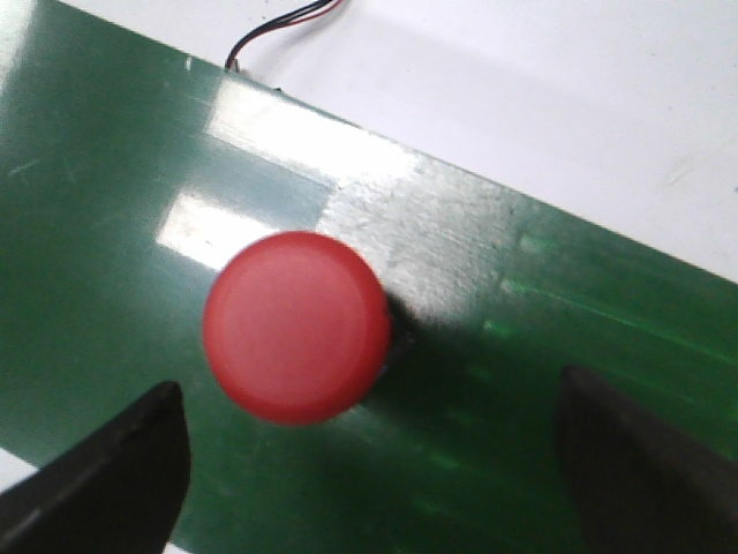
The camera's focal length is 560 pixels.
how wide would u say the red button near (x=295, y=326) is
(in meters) 0.035
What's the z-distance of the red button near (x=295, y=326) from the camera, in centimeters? 10.2
